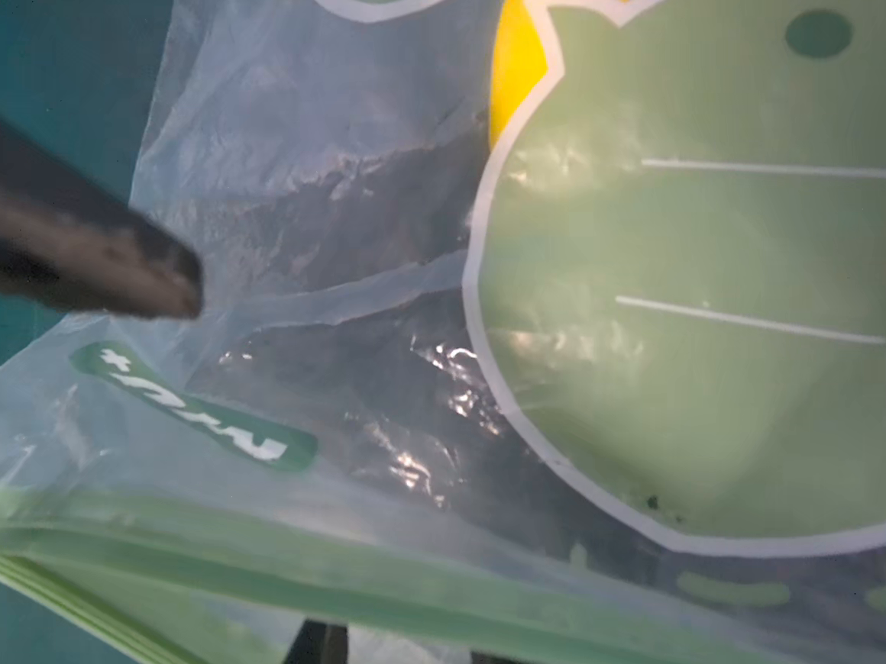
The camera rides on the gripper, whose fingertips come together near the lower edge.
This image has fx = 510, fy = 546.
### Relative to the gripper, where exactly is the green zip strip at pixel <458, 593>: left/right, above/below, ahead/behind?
1.1 cm to the right, 0.8 cm up, 0.1 cm forward

